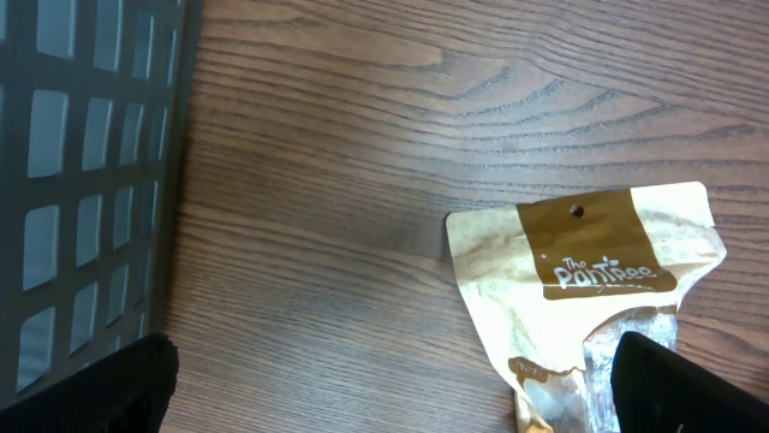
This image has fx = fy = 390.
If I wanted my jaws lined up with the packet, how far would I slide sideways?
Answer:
0.107 metres to the right
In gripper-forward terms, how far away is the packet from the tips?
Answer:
approximately 0.110 metres
